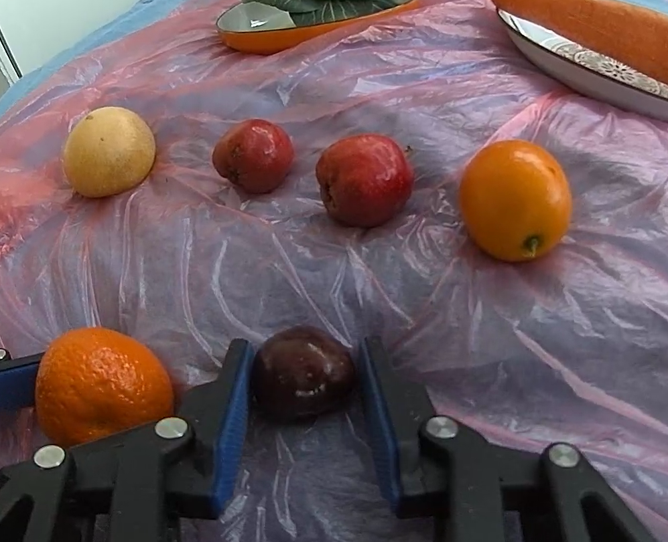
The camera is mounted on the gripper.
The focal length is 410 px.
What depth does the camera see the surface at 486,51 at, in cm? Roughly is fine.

21 cm

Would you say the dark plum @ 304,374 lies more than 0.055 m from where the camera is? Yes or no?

yes

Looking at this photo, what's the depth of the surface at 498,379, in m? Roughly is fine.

0.10 m

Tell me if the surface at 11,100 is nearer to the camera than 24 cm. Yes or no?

no

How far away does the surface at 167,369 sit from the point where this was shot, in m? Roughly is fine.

0.12 m

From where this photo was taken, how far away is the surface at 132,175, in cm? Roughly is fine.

19 cm

